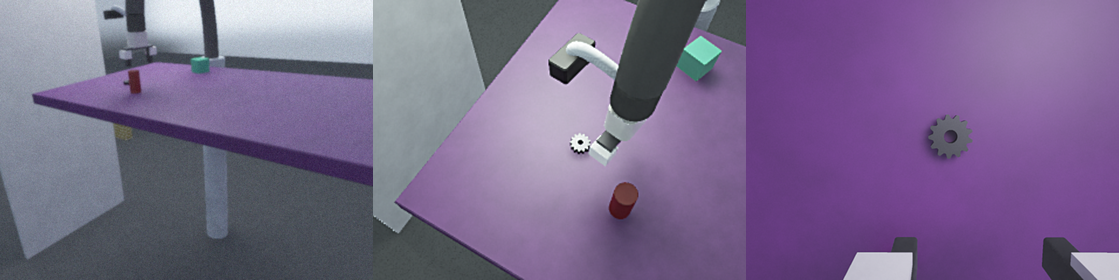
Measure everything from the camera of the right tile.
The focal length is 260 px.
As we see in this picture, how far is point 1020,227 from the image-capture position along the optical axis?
18.4 centimetres

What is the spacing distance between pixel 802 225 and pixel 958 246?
0.371 feet

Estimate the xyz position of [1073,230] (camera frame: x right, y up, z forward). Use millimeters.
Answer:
(101, -65, 184)

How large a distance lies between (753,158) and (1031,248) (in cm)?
20.8

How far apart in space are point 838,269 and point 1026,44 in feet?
0.679

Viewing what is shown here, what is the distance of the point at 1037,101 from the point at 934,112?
0.072m

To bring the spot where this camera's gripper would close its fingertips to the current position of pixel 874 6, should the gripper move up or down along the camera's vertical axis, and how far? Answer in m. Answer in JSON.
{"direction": "up", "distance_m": 0.142}

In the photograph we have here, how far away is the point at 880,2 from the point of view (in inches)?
6.72

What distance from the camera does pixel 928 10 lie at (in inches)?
6.74

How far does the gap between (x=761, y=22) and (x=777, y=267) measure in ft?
0.566

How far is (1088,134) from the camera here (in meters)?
0.178

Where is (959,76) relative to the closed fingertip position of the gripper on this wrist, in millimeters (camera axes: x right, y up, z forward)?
(-4, 96, 52)

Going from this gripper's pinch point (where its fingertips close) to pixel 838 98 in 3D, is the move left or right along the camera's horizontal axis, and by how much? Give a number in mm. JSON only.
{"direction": "left", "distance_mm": 87}

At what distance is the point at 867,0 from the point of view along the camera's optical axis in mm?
171

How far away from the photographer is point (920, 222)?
0.602 ft

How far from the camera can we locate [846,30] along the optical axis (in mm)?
172

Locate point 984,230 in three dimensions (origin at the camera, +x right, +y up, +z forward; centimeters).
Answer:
(3.8, -6.5, 18.4)

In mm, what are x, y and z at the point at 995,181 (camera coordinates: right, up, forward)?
(45, -29, 181)

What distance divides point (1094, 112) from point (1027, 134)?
0.049 metres

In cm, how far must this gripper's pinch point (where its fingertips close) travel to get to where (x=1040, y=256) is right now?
9.0

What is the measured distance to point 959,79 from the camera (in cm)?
17.5

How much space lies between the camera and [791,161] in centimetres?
18.0
